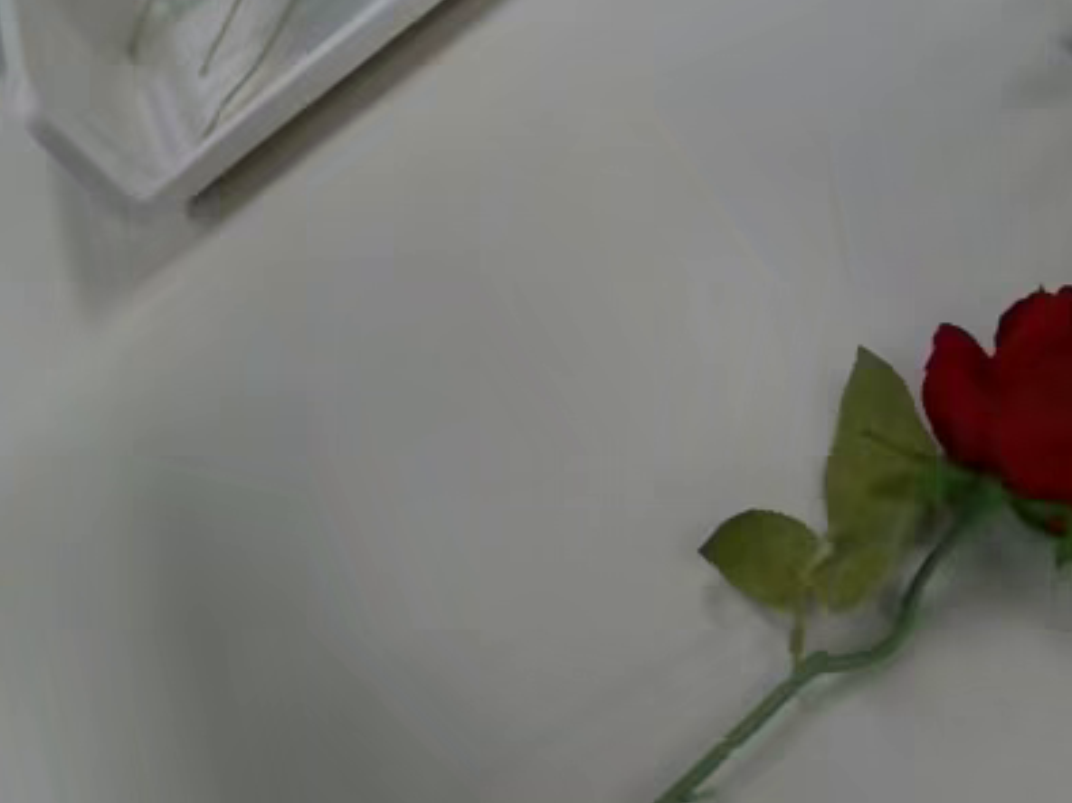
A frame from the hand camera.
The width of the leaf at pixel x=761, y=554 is 1.4 in.
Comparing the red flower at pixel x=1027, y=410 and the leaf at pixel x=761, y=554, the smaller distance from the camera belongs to the red flower.
